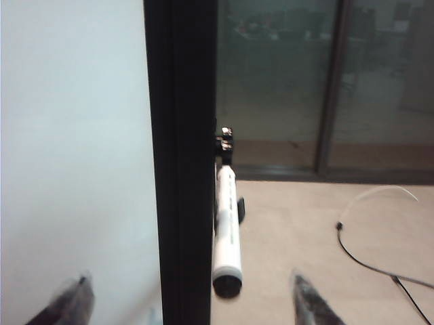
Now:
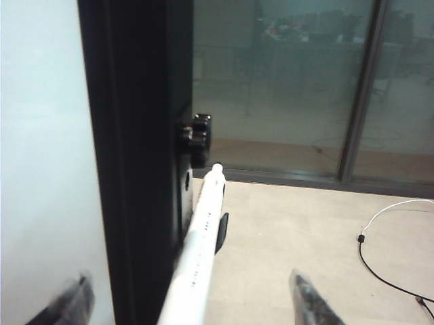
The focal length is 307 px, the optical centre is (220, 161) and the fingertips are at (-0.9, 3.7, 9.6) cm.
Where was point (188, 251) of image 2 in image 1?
[223, 222]
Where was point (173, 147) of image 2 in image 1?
[214, 152]
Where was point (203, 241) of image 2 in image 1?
[231, 217]
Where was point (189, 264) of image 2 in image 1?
[226, 231]
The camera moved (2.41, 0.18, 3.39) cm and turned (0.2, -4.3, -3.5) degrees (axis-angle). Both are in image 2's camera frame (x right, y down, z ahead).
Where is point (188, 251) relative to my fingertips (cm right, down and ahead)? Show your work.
In image 1: (223, 222)
Lens distortion: small
Without the rotation = (223, 222) rotated by (-0.2, 4.3, 3.5) degrees = (242, 224)
Parallax in x = 242 - 188 = 54 px
Pixels from centre = 242 - 220 = 22 px
Depth = (focal length * move right - pixels from centre * move ahead) / parallax = (307 * 2.41 - 22 * 3.39) / 54 = (739.87 - 74.58) / 54 = 665.29 / 54 = 12.3 cm
Right of the camera = (x - centre x) * depth / focal length = (188 - 220) * 12.3 / 307 = -1.3 cm
Down from the camera = (y - centre y) * depth / focal length = (251 - 161) * 12.3 / 307 = 3.6 cm
From the fingertips = (right, down, depth) - fingertips = (-1.3, 3.6, 12.3) - (-0.9, 3.7, 9.6) = (-0.4, -0.1, 2.7) cm
Is that point where the fingertips would close? no
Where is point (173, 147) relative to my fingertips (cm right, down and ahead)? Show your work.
In image 1: (214, 152)
Lens distortion: small
Without the rotation = (214, 152) rotated by (-0.2, 4.3, 3.5) degrees = (238, 153)
Parallax in x = 238 - 173 = 65 px
Pixels from centre = 238 - 220 = 18 px
Depth = (focal length * move right - pixels from centre * move ahead) / parallax = (307 * 2.41 - 18 * 3.39) / 65 = (739.87 - 61.02) / 65 = 678.85 / 65 = 10.4 cm
Right of the camera = (x - centre x) * depth / focal length = (173 - 220) * 10.4 / 307 = -1.6 cm
Down from the camera = (y - centre y) * depth / focal length = (147 - 161) * 10.4 / 307 = -0.5 cm
From the fingertips = (right, down, depth) - fingertips = (-1.6, -0.5, 10.4) - (-0.9, 3.7, 9.6) = (-0.7, -4.2, 0.8) cm
Is that point where the fingertips would close? no
